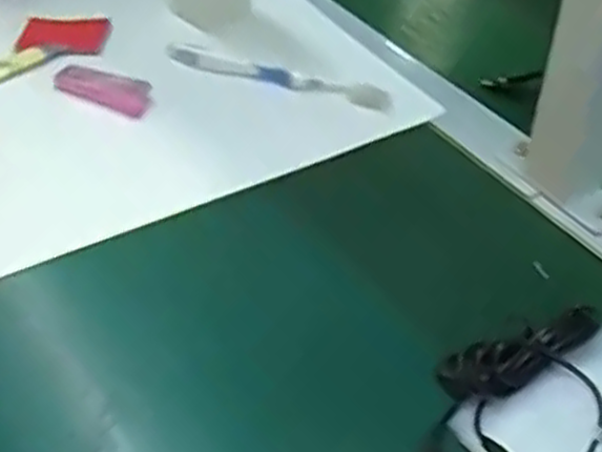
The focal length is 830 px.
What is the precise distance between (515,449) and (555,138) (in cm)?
22.1

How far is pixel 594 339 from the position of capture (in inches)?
17.53

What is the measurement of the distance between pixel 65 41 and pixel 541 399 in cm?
49.5

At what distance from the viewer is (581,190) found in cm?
54.7

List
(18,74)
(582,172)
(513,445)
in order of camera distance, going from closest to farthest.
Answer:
(513,445) < (582,172) < (18,74)

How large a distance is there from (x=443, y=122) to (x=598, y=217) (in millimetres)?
145

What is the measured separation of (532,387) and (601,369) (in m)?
0.04

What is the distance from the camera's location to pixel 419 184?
541mm

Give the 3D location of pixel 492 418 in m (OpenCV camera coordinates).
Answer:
(0.098, 0.099, 0.418)

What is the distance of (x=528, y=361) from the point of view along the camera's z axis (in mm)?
437

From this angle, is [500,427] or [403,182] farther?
[403,182]

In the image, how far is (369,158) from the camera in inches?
22.72

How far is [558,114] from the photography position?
0.53 m

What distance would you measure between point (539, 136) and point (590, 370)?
6.94 inches

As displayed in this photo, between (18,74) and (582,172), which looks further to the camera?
(18,74)

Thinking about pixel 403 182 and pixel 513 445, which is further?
pixel 403 182

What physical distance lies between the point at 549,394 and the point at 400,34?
0.72m

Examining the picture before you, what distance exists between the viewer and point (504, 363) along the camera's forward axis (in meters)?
0.44

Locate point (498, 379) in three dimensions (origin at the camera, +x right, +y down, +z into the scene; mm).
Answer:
(106, 82, 435)

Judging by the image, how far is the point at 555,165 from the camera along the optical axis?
1.775ft

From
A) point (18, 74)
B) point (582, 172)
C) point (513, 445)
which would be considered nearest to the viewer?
point (513, 445)

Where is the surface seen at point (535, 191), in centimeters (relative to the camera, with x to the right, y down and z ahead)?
(15.9, -2.3, 55.9)

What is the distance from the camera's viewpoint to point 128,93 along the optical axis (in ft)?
2.11
